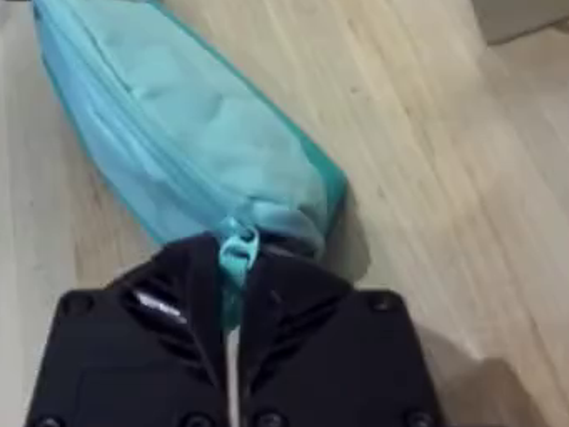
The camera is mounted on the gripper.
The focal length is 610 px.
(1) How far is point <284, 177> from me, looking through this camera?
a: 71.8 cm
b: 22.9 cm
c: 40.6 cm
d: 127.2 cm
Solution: b: 22.9 cm
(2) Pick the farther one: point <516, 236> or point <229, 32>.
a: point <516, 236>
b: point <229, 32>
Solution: b: point <229, 32>
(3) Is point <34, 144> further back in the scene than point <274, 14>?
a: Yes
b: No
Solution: a: Yes
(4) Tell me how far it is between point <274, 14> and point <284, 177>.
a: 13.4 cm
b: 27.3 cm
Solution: a: 13.4 cm
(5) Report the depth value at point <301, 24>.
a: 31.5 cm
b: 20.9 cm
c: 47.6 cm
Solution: a: 31.5 cm
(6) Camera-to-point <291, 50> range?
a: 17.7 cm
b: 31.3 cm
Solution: b: 31.3 cm
